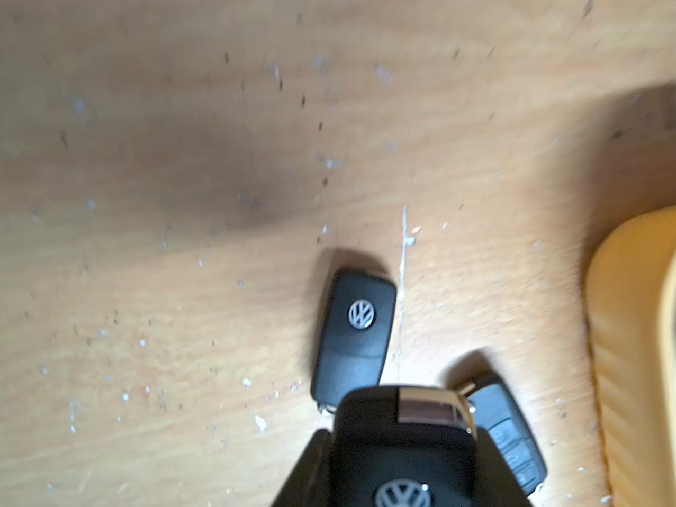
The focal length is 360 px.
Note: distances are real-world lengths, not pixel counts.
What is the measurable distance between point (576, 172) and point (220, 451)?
0.232 metres

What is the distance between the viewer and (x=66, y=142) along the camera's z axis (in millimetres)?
182

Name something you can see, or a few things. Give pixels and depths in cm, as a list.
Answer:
- black car key (402, 499): 7.1 cm

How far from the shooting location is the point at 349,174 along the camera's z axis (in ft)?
0.593

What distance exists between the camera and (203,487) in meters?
0.191

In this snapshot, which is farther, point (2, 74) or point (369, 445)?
point (2, 74)

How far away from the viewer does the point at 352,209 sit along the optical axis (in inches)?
7.17

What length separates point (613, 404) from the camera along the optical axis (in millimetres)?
168

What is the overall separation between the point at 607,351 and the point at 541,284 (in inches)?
1.74

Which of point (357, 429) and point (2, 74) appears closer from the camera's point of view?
point (357, 429)

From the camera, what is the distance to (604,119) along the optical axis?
17.7 cm

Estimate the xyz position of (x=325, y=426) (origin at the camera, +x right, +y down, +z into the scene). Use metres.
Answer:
(-0.005, 0.084, 0.189)

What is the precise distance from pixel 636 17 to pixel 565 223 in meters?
0.117

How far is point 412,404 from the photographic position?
73mm

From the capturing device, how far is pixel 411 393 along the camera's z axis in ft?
0.247

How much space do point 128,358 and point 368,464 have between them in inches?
6.13

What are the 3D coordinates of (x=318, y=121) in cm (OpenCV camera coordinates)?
(-0.8, -6.2, 17.9)
